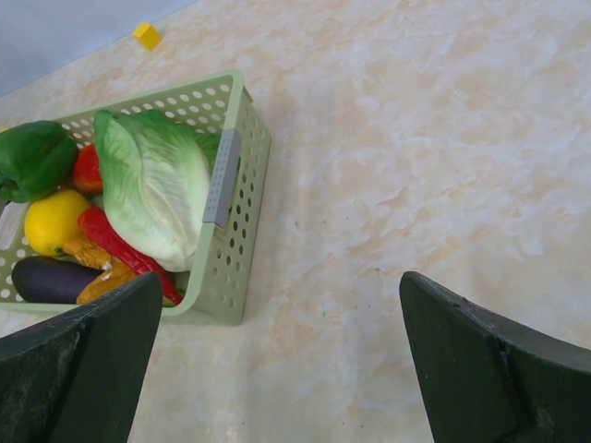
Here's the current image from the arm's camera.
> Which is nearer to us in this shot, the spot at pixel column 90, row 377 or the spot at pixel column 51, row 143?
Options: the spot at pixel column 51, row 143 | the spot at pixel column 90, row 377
the spot at pixel column 90, row 377
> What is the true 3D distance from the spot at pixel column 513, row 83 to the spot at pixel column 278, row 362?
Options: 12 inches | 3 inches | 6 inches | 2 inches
12 inches
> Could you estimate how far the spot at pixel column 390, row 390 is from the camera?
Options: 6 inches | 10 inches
10 inches
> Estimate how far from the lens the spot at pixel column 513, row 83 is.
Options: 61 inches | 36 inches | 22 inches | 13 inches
13 inches
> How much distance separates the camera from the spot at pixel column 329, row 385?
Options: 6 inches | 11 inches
11 inches
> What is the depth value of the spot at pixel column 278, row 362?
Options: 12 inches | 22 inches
12 inches
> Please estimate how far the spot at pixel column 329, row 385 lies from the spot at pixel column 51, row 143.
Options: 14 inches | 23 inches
14 inches
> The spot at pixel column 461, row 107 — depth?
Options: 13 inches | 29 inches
13 inches
